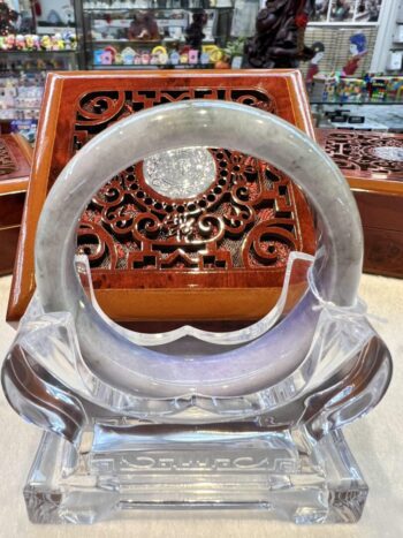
Which object, the crystal stand base or the white jade bangle, has more distance to the camera? -> crystal stand base
Which is farther out, the point at (x=203, y=89) or the point at (x=92, y=156)? -> point at (x=203, y=89)
So how much further back is the point at (x=53, y=149) than the point at (x=265, y=446), then in millimetres? Leave out the unit. -> 43
How much distance lies between the point at (x=92, y=156) and the white jade bangle at (x=176, y=135), point to point in millimetres? Leave out the unit. -> 18
